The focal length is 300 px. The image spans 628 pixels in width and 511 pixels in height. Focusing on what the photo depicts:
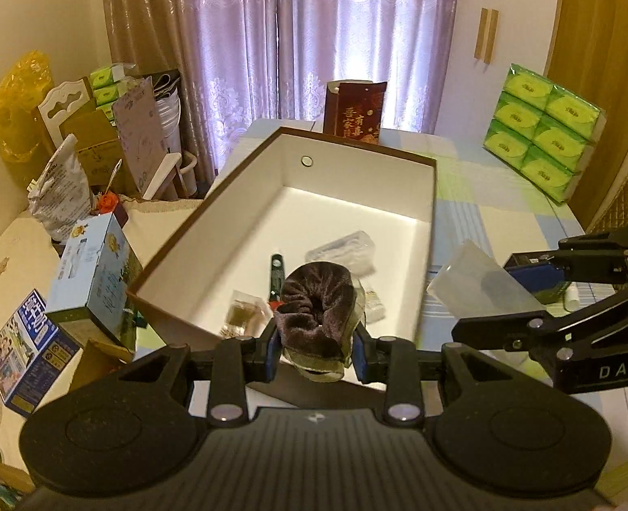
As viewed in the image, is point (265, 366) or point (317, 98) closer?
point (265, 366)

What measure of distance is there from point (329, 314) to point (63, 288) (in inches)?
23.98

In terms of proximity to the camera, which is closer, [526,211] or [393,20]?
[526,211]

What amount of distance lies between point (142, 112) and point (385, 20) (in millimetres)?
1163

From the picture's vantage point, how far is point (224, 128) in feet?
5.130

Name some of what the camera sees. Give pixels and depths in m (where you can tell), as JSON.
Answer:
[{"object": "red gift box", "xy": [353, 112], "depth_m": 0.521}, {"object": "dark green tube", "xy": [276, 271], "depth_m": 0.390}, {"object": "cup", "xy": [480, 286]}, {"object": "brown box", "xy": [236, 182], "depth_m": 0.372}, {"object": "blue carton", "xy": [90, 284], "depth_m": 0.459}, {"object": "clear packet", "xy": [342, 251]}]

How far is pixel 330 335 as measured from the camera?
0.351ft

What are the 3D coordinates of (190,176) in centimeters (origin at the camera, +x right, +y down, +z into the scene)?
(-69.3, -44.2, 156.8)

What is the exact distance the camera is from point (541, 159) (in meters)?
0.530

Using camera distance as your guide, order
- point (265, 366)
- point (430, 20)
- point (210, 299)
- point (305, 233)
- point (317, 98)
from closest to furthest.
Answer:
point (265, 366) → point (210, 299) → point (305, 233) → point (430, 20) → point (317, 98)

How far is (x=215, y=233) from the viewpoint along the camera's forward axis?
1.173 feet

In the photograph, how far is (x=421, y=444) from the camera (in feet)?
0.162

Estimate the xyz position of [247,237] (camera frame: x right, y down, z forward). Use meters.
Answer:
(-0.099, -0.026, 0.442)

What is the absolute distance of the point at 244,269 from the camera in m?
0.406

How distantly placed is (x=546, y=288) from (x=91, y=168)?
1342 millimetres

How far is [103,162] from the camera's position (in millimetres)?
881

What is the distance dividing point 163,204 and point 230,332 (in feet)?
2.592

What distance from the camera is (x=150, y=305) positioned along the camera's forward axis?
227 mm
